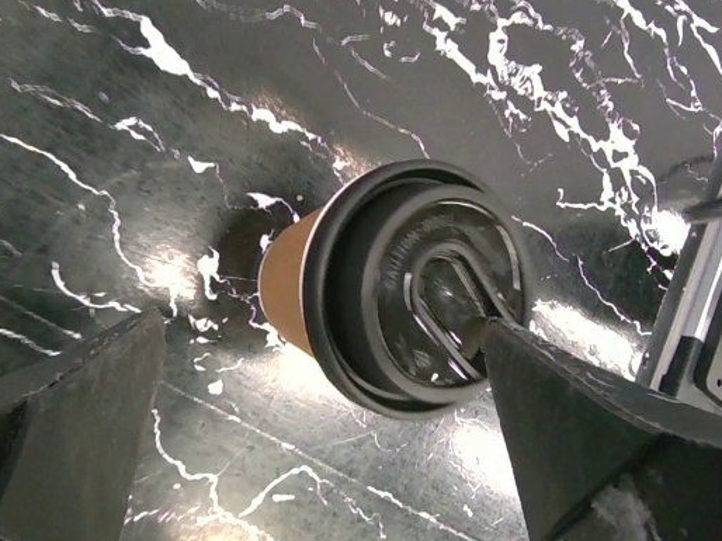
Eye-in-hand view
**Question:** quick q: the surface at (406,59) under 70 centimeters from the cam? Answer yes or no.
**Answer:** Yes

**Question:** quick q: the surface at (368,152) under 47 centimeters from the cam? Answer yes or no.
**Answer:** Yes

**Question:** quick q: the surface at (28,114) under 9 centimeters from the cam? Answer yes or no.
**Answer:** No

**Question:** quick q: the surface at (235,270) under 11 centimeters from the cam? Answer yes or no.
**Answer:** No

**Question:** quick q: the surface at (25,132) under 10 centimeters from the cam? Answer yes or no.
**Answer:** No

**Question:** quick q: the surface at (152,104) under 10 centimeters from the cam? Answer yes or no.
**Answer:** No

